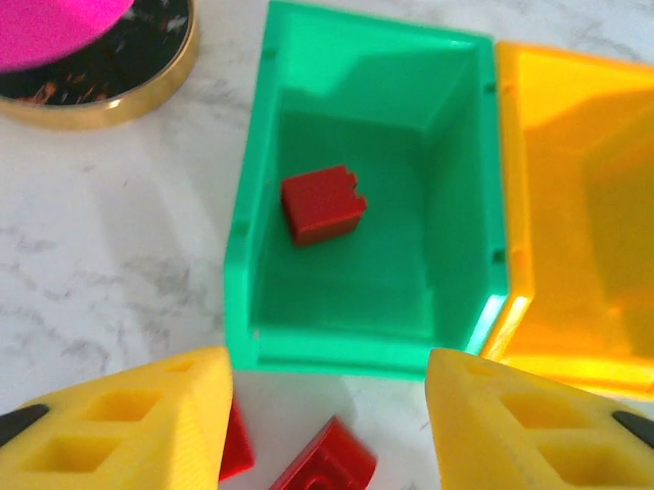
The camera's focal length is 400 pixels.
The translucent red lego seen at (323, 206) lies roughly 13.4 cm from the fingertips.
